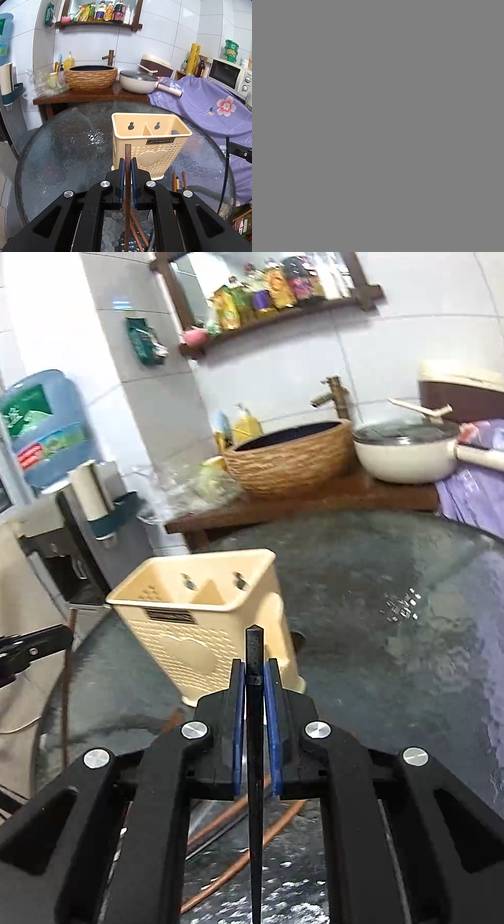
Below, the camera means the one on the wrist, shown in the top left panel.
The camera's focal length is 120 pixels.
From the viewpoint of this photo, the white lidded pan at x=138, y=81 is 72cm away.
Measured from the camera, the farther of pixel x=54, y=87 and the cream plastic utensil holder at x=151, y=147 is pixel x=54, y=87.
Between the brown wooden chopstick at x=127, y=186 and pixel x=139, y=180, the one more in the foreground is pixel x=139, y=180.
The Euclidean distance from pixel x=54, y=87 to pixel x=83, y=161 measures 62cm.
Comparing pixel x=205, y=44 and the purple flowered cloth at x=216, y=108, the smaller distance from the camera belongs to the purple flowered cloth at x=216, y=108.
